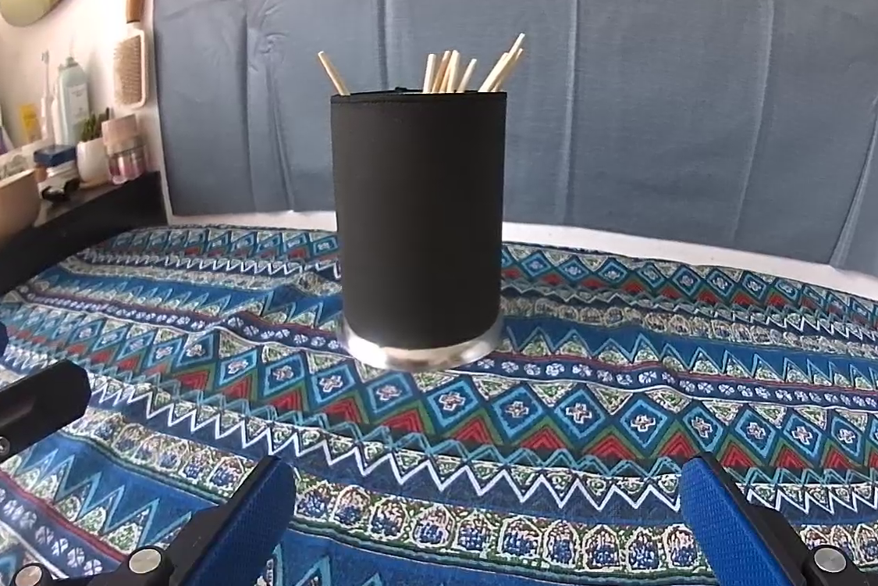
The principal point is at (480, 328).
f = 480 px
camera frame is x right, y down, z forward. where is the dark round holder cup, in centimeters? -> (-3.3, -8.7, 24.5)
